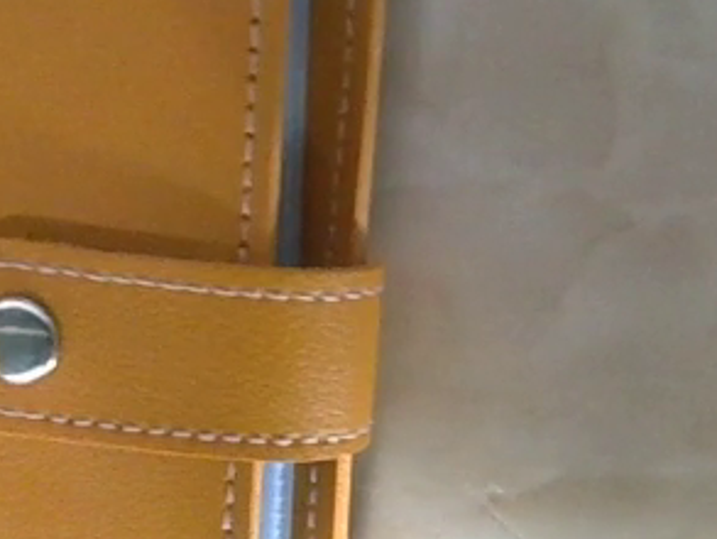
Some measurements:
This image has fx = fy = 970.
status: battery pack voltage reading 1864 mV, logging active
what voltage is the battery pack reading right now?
the battery pack is reading 1864 mV.
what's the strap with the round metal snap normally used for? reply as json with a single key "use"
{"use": "holding a case or cover closed"}
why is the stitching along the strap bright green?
it's not green, it's a pale whitish pink
The strap near (162, 351) — depth? Round it.
It's 0.10 m away.
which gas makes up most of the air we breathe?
nitrogen
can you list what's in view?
there's a tan leather-like case with a stitched strap and a round metal snap, lying on a plain greyish-beige surface.
